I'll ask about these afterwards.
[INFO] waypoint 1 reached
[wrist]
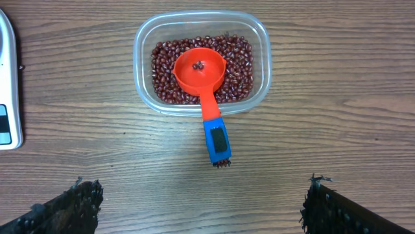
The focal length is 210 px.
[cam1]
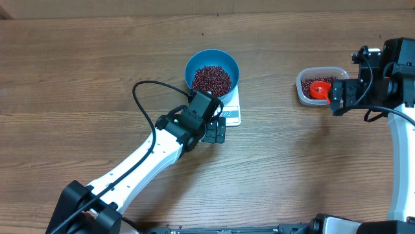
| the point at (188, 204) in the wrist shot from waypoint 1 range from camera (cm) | 31 |
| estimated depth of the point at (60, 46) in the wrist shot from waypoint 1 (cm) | 31 |
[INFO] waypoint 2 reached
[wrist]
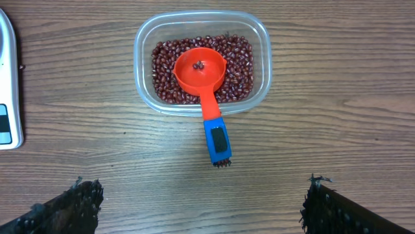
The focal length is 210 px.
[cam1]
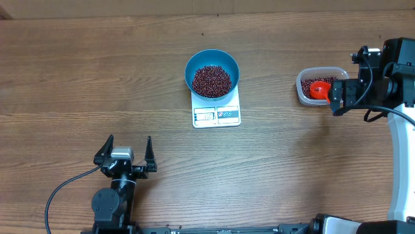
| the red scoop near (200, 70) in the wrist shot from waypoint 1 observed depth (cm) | 27 |
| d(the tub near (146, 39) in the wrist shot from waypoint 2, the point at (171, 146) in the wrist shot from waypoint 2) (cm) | 15 |
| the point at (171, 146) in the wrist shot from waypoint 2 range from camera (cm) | 31 |
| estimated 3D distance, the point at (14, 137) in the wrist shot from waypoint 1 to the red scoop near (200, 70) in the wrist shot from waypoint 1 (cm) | 27 |
